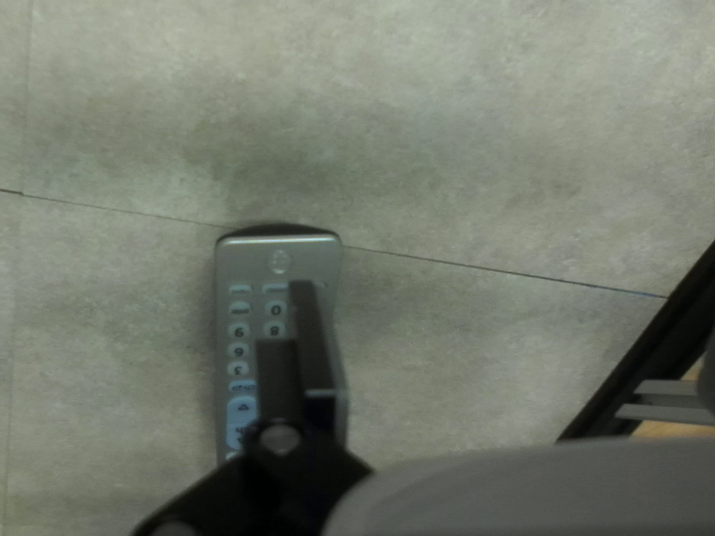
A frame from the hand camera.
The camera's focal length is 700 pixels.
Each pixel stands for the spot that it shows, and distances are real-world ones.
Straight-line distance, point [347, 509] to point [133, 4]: 195 millimeters.
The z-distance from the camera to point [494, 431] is 402 millimeters.
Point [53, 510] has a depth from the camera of 382 millimeters.
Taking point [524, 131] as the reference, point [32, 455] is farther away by 64 millimeters.
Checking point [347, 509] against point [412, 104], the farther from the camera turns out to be point [412, 104].
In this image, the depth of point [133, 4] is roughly 221 millimeters.
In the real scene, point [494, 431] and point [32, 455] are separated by 253 millimeters, point to point.
